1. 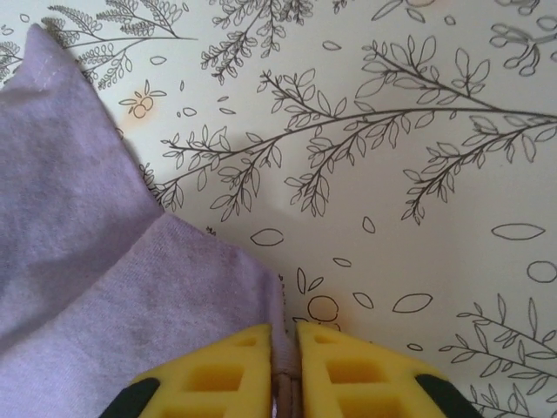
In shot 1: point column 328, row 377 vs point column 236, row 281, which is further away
point column 236, row 281
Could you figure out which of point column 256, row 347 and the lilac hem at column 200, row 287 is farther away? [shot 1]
the lilac hem at column 200, row 287
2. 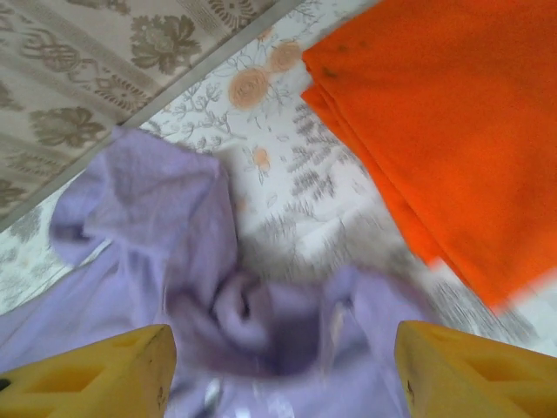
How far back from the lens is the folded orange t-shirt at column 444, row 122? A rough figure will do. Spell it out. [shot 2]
twenty-one centimetres
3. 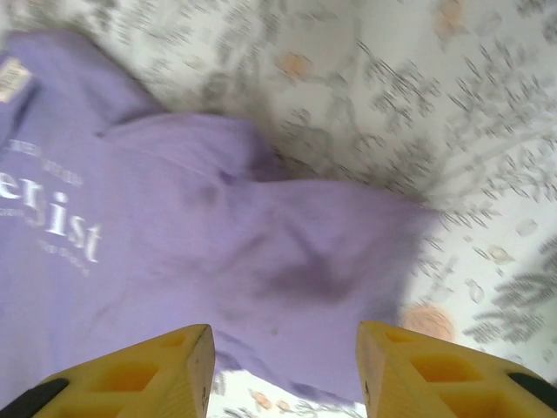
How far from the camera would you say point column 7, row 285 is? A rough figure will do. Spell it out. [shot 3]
forty-three centimetres
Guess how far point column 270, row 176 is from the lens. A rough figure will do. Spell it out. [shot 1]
eleven centimetres
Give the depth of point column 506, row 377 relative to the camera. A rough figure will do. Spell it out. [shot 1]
eight centimetres
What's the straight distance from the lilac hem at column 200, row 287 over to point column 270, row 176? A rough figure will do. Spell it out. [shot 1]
four centimetres
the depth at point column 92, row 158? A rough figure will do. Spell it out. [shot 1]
twelve centimetres
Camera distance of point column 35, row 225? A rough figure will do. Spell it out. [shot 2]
thirty-nine centimetres
